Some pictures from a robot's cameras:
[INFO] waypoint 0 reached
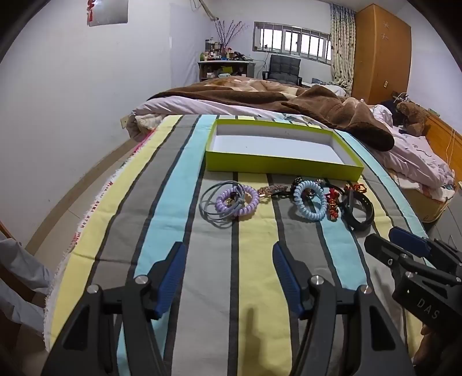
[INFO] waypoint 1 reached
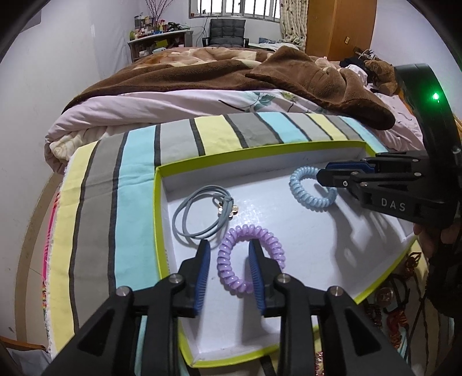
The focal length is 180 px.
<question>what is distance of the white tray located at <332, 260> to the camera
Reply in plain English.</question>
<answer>The scene depth at the white tray located at <332, 260> is 0.13 m.</answer>
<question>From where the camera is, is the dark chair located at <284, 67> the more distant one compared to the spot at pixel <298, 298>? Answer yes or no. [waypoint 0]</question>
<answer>yes</answer>
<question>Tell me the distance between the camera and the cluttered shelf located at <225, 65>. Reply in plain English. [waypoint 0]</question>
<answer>Seen from the camera, the cluttered shelf located at <225, 65> lies at a depth of 2.07 m.</answer>
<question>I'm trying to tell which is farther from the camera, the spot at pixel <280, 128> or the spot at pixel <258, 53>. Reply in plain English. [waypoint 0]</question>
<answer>Looking at the spot at pixel <280, 128> and the spot at pixel <258, 53>, the one further back is the spot at pixel <258, 53>.</answer>
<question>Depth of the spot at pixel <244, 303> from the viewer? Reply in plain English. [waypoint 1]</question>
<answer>The z-distance from the camera to the spot at pixel <244, 303> is 0.11 m.</answer>
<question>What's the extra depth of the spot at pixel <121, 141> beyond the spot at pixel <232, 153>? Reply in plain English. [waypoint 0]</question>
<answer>How much farther the spot at pixel <121, 141> is than the spot at pixel <232, 153> from the camera: 1.00 m.</answer>
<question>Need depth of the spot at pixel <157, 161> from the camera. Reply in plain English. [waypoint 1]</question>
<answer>From where the picture was taken, the spot at pixel <157, 161> is about 0.19 m away.</answer>
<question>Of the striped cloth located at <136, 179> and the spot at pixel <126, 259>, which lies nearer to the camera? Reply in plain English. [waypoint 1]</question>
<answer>Of the striped cloth located at <136, 179> and the spot at pixel <126, 259>, nearest the camera position is the spot at pixel <126, 259>.</answer>
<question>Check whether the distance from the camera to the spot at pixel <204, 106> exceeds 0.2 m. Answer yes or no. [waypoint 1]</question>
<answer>yes</answer>
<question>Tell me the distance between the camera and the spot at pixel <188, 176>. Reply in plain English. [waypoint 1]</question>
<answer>The photo places the spot at pixel <188, 176> at a depth of 0.16 m.</answer>
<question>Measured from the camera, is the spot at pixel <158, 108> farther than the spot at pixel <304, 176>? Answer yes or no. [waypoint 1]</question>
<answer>yes</answer>
